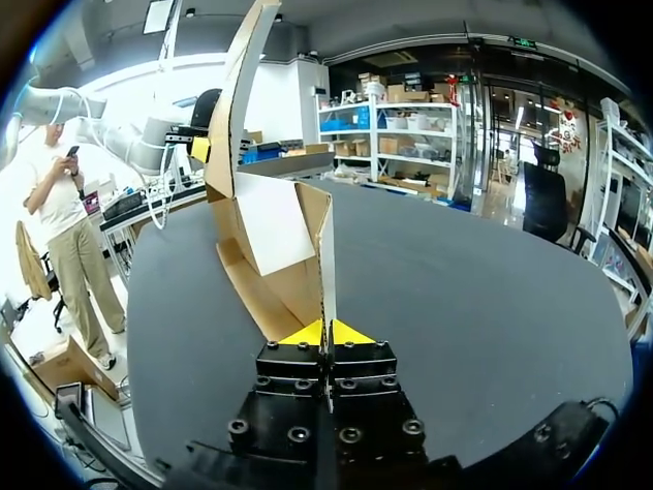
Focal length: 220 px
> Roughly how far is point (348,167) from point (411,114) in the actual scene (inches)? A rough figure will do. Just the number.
55
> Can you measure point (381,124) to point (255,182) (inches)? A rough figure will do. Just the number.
123
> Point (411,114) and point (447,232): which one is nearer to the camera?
point (447,232)
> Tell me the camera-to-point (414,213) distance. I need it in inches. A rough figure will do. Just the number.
18
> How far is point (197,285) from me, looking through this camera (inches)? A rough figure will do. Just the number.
10
